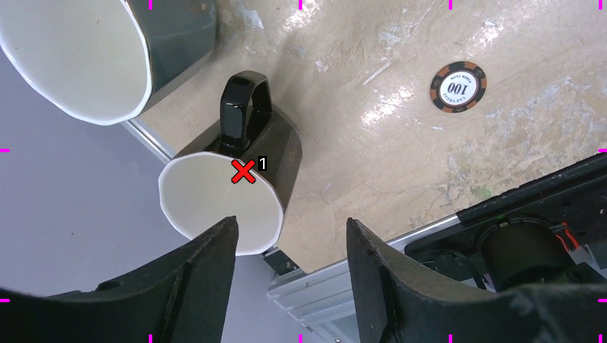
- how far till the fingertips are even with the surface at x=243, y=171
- 4.0 cm
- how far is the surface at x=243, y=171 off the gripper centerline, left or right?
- left: 2.9 cm
